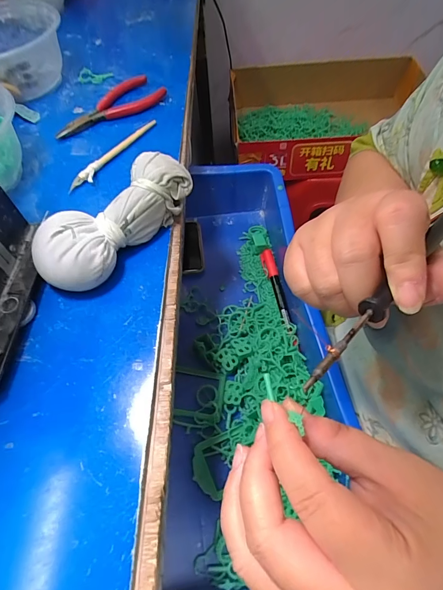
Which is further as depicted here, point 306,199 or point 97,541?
point 306,199

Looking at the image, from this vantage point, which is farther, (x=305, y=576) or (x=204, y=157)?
(x=204, y=157)

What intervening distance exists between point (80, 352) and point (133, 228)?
0.322ft

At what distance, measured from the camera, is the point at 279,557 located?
0.421ft

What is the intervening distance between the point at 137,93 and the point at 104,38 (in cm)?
15.2

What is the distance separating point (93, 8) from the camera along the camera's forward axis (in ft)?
1.553

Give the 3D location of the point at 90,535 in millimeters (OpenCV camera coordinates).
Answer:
(-70, 128, 186)

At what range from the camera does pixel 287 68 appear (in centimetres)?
76.3

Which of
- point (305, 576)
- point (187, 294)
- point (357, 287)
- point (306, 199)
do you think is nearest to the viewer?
point (305, 576)

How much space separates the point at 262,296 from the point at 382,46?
77.8cm

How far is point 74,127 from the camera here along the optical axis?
36.3 cm

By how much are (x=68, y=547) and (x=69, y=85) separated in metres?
0.462

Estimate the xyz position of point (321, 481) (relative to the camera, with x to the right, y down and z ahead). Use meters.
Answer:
(0.037, 0.069, 0.130)

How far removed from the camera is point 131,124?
1.222ft

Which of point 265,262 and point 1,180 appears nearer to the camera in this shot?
point 1,180

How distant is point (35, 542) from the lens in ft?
0.608

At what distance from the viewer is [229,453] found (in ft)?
1.097

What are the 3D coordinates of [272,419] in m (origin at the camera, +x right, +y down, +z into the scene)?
(0.022, 0.054, 0.151)

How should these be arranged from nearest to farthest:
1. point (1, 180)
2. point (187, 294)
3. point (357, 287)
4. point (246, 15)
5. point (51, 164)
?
point (357, 287) < point (1, 180) < point (51, 164) < point (187, 294) < point (246, 15)

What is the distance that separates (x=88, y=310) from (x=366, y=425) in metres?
0.254

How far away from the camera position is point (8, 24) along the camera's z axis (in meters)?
0.407

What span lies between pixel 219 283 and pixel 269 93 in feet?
1.898

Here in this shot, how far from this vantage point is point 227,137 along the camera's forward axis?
45.36 inches
